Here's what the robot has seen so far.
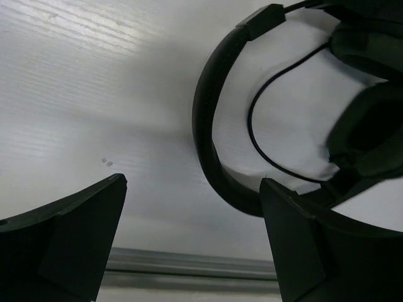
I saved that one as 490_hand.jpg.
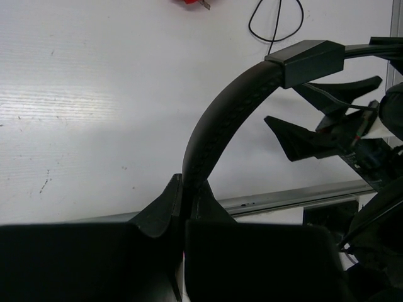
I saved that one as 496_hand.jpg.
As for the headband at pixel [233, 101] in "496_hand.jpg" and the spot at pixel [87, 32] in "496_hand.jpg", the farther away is the spot at pixel [87, 32] in "496_hand.jpg".
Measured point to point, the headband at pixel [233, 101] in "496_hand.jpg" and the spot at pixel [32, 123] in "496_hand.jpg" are thirty-eight centimetres apart.
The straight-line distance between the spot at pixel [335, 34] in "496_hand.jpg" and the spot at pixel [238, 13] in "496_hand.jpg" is twenty-seven centimetres.
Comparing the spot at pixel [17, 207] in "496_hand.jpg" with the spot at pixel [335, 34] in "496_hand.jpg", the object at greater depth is the spot at pixel [335, 34] in "496_hand.jpg".
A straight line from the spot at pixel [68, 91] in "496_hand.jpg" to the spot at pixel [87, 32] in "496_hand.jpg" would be ten centimetres long.
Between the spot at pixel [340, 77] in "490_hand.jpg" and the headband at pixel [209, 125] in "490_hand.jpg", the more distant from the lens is the spot at pixel [340, 77] in "490_hand.jpg".
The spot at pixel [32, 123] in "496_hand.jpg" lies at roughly thirty-eight centimetres from the camera.
